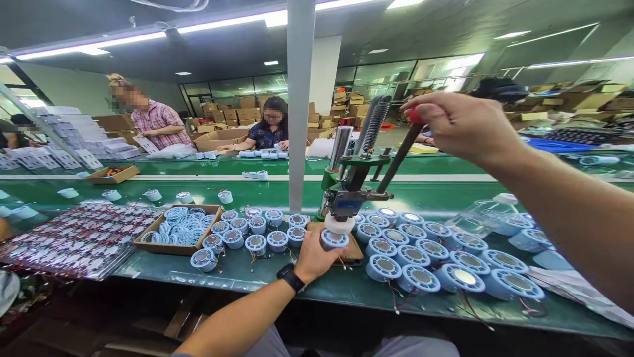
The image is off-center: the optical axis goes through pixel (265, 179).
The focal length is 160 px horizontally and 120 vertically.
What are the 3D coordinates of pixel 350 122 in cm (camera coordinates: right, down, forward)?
(269.4, -238.9, 494.6)

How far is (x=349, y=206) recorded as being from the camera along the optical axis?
0.314m

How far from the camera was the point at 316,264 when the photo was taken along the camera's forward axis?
0.323 meters

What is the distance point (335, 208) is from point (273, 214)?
248 millimetres

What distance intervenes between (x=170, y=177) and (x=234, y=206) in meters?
0.586

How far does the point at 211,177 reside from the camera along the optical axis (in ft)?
3.053

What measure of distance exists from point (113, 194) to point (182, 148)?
78.6 cm

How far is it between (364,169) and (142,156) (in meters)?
2.047

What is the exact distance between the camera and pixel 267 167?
1173 millimetres

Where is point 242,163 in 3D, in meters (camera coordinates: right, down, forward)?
(-0.192, -0.174, 1.283)

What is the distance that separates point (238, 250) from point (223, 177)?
1.880 feet

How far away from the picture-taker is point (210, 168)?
1404 millimetres

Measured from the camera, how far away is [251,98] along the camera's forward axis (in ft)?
15.722

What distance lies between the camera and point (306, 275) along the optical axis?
0.311 meters

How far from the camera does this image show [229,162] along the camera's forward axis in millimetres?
1317

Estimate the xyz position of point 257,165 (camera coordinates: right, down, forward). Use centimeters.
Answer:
(-6.8, -14.5, 123.1)

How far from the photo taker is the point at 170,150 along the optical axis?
1.405 metres
